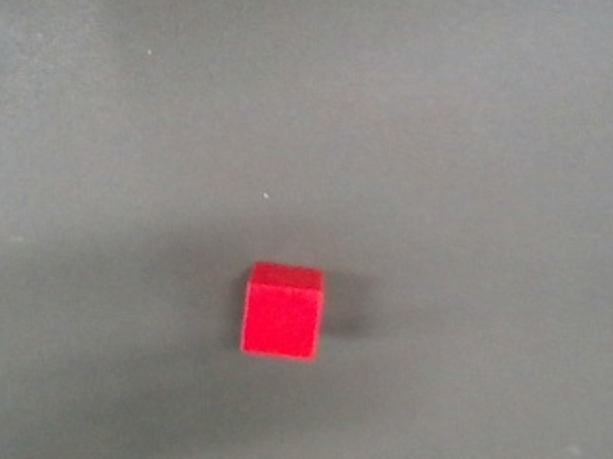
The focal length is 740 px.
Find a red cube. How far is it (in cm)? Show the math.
Location: (281, 310)
Edges: (276, 358), (288, 266)
Size in the image = sqrt((288 - 276)**2 + (358 - 266)**2) = 93 px
Physical size ~ 4.6 cm
Depth = focal length * physical size / size in the image = 740 * 4.6 / 93 = 36.6 cm
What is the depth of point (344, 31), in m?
0.342
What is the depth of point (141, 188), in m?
0.360
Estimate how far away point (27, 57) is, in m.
0.344
